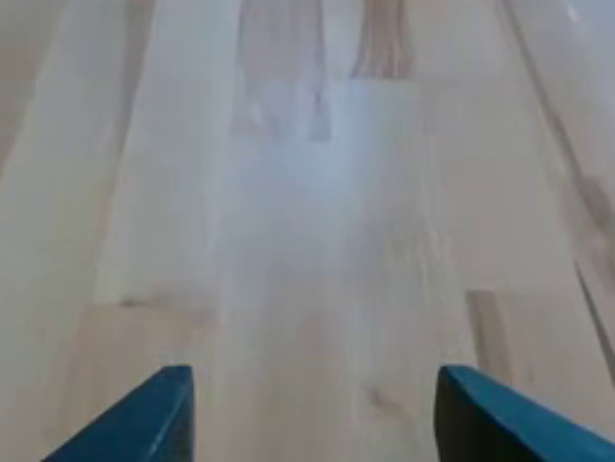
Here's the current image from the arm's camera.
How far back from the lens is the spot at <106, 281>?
Around 10.7 inches.
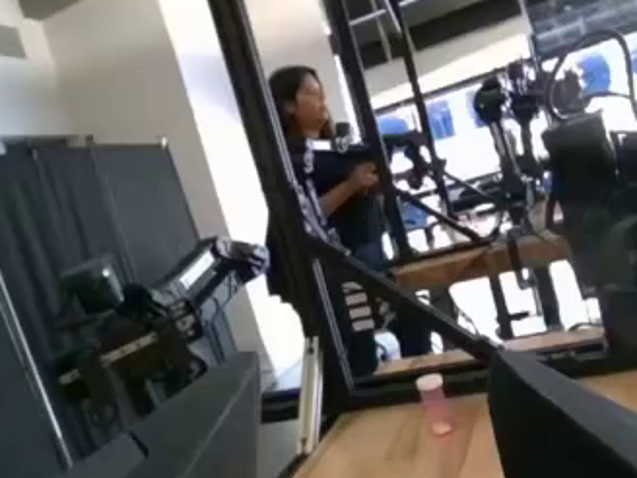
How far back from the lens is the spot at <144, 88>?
Around 149.2 inches.
